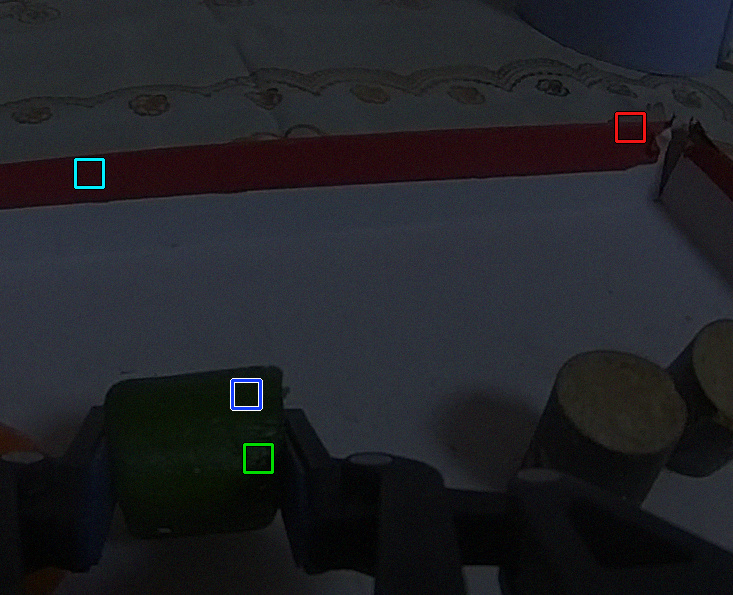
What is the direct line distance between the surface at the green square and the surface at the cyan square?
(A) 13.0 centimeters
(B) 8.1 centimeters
A
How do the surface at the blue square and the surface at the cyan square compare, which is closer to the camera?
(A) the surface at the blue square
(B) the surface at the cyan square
A
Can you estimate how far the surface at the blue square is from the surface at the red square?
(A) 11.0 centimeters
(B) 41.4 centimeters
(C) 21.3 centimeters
C
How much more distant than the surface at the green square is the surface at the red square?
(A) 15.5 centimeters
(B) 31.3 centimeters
A
